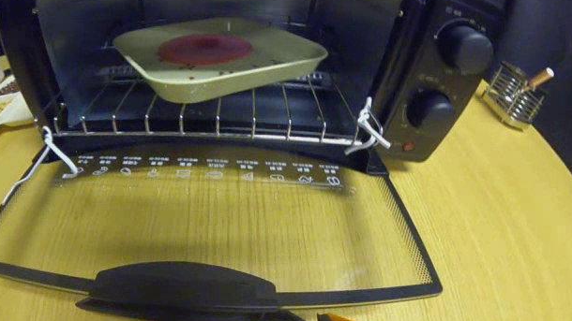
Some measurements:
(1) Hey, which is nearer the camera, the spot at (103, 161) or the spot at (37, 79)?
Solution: spot at (37, 79)
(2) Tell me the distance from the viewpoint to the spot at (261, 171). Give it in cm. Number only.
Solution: 24.6
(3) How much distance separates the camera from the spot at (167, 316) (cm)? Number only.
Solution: 12.7
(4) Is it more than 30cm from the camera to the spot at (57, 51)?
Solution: Nope.
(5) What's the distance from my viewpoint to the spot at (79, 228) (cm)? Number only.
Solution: 17.7
